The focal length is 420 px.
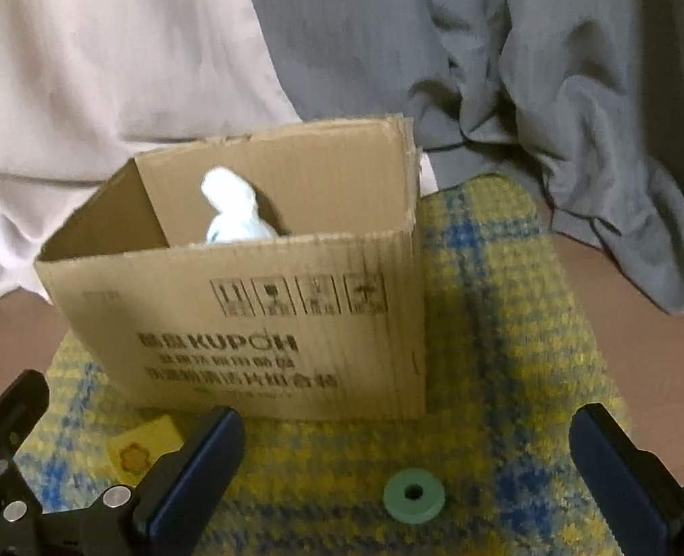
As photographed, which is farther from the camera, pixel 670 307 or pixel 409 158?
pixel 670 307

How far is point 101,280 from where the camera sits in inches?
7.92

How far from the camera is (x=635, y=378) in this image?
0.248 meters

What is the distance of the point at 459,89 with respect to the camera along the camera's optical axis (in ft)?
1.214

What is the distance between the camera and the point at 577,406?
0.238m

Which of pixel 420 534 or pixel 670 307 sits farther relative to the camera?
pixel 670 307

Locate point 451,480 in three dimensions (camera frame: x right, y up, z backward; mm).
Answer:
(62, -121, -222)

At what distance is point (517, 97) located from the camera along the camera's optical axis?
0.312 m

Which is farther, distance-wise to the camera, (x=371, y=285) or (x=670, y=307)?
(x=670, y=307)

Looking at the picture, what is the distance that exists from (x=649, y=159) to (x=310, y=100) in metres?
0.376

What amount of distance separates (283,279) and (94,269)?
0.110 meters

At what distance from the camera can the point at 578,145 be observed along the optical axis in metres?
0.366

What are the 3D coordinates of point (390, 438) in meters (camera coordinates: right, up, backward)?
(0.029, -0.103, -0.253)

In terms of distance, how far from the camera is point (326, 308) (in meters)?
0.190

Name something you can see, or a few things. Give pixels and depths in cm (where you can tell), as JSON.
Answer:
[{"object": "mat", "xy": [509, 368], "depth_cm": 27.6}, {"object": "box", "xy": [265, 327], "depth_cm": 20.6}, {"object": "yellow bottle", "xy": [144, 449], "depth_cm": 24.0}, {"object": "green ring", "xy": [416, 494]}]

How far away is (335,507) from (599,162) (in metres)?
0.376

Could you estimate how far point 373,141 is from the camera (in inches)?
11.17
